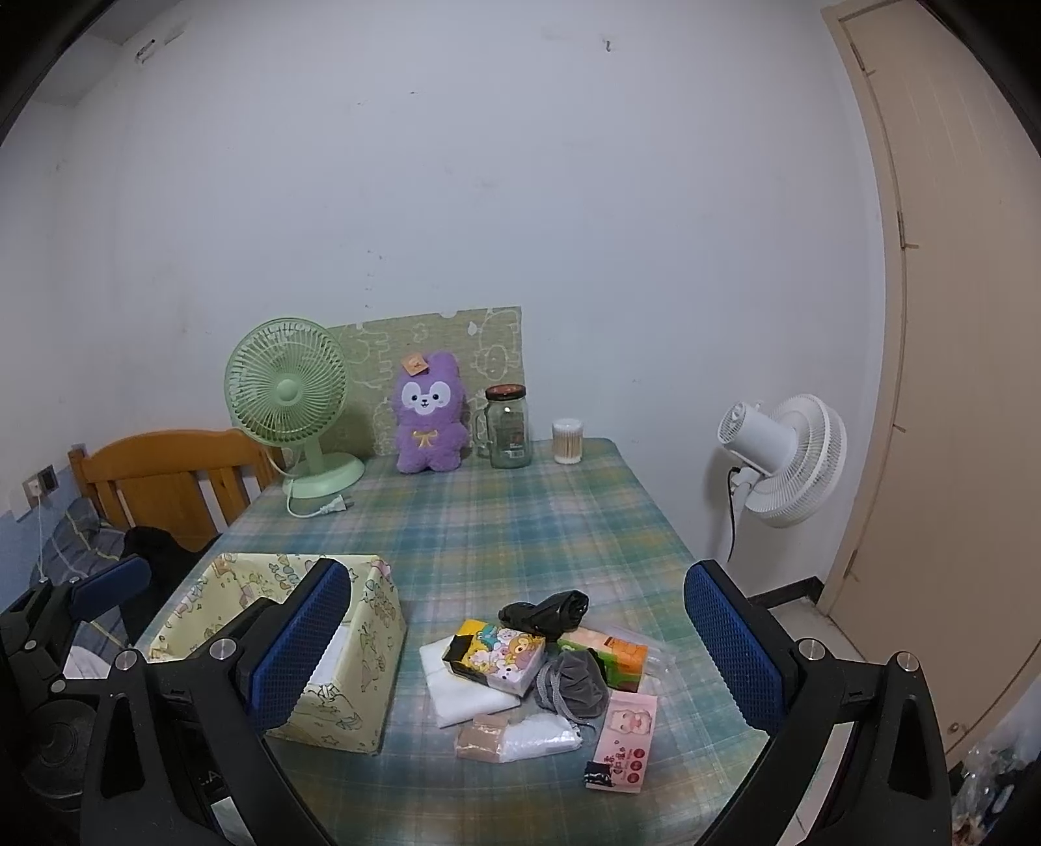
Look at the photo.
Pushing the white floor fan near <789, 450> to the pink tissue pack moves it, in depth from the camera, closer
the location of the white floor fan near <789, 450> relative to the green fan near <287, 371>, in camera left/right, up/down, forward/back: 897 mm to the right, 124 mm down and 115 mm forward
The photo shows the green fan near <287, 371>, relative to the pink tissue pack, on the left.
